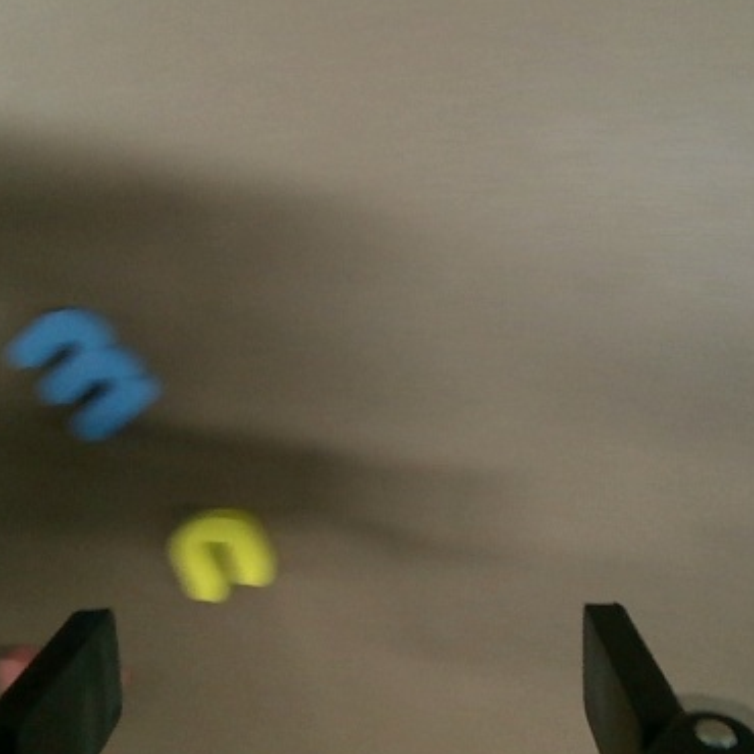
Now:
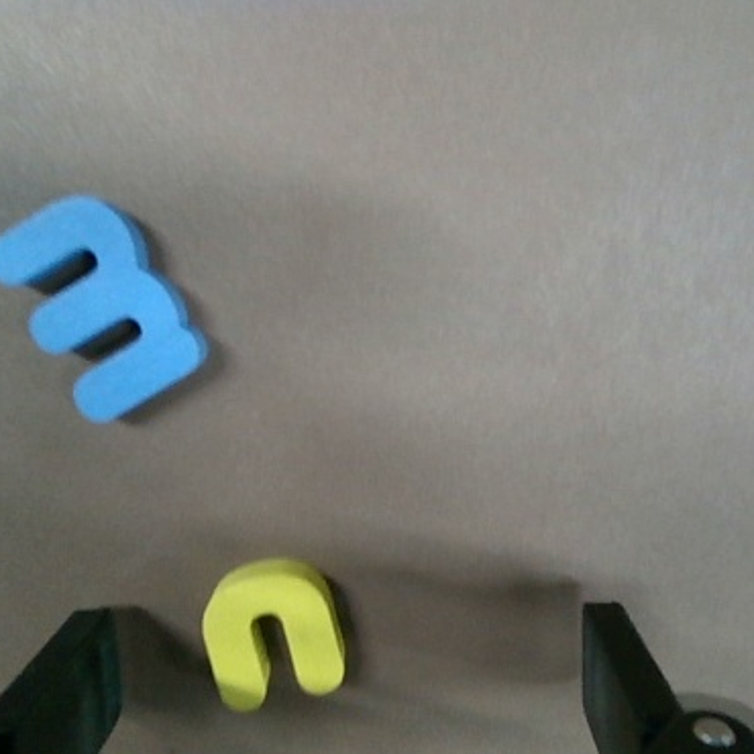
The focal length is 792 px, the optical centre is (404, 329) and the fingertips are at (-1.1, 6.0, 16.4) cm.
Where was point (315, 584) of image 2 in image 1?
[247, 520]
